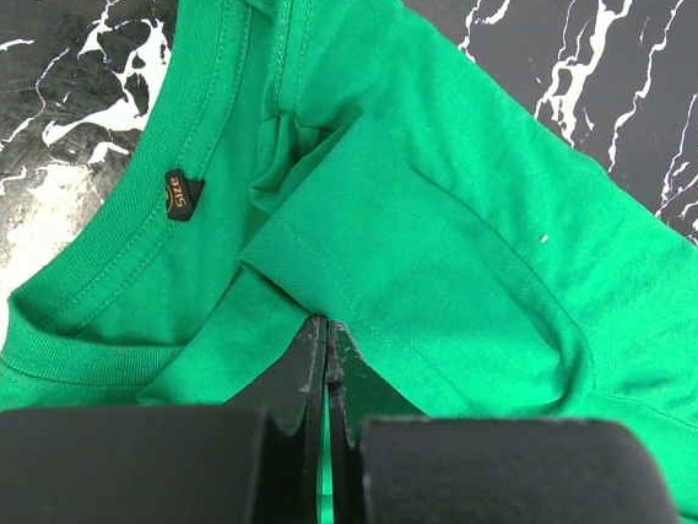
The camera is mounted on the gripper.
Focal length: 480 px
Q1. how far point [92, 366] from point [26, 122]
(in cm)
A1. 8.9

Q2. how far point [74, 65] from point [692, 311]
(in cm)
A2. 32.1

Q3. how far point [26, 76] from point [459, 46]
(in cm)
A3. 16.9

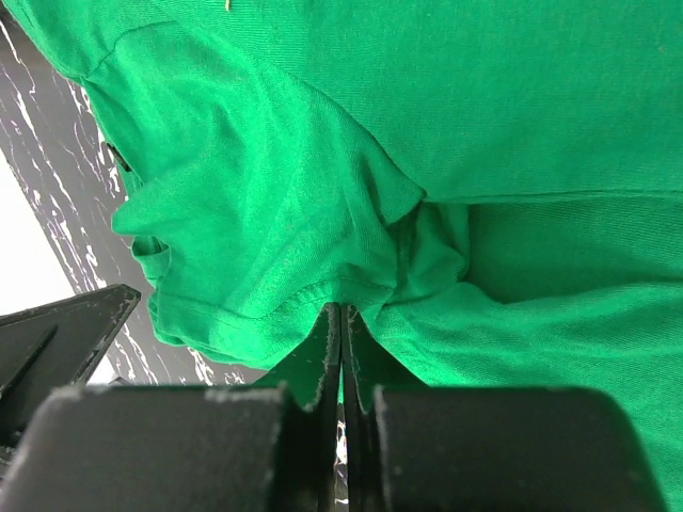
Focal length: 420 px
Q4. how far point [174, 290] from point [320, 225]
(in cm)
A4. 13.2

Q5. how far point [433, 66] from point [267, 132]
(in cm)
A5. 7.2

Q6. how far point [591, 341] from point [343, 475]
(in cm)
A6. 19.3

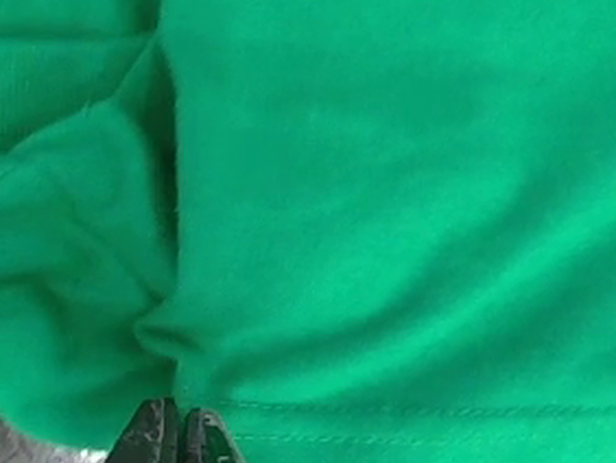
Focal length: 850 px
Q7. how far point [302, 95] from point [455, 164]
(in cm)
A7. 3.2

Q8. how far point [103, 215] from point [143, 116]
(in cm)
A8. 1.9

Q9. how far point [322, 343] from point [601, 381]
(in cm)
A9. 6.2

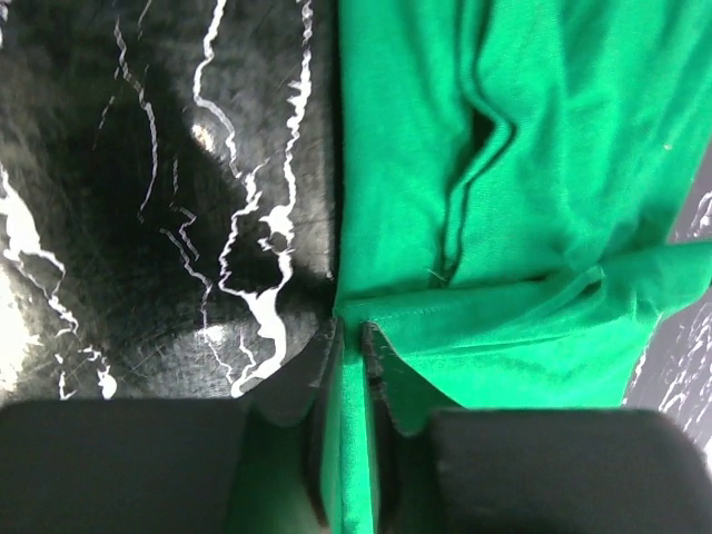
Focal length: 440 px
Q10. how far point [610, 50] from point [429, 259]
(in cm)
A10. 10.0

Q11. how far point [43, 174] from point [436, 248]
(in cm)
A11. 12.0

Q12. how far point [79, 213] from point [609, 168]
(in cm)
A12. 19.9

